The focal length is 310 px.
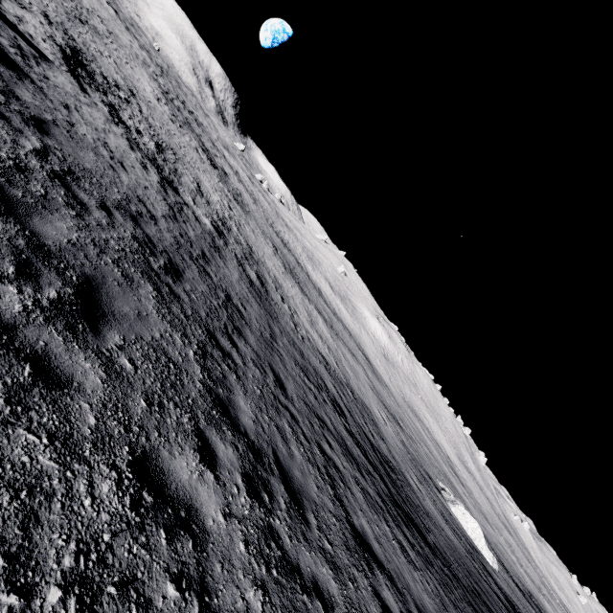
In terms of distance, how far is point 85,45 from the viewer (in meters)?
18.7

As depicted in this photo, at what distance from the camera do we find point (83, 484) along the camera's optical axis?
2.33 meters

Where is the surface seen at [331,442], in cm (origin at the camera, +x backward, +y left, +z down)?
(-922, -76, 411)

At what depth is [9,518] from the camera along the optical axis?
1.83 metres

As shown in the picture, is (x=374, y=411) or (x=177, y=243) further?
(x=374, y=411)

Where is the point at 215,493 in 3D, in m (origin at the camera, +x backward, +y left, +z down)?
(-3.49, 1.03, 2.13)

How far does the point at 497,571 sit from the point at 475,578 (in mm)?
14544

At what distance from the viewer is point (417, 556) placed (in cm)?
863

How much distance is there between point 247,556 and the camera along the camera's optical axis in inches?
127

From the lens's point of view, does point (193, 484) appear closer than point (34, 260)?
Yes

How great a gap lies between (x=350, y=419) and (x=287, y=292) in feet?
41.9

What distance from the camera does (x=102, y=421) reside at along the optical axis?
2855 mm

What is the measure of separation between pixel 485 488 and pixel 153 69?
364ft

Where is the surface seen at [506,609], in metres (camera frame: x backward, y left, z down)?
(-15.46, -10.07, 15.29)

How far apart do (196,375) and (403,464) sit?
19.3m

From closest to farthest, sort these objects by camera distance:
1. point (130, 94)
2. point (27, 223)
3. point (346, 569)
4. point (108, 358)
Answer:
point (108, 358) → point (27, 223) → point (346, 569) → point (130, 94)

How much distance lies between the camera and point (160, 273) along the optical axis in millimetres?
6867

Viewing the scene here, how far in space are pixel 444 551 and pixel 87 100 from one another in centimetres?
2335

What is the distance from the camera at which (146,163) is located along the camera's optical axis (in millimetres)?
13852

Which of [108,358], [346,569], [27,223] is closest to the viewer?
[108,358]

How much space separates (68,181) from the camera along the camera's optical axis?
6062 mm

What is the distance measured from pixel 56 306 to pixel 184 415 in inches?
76.2
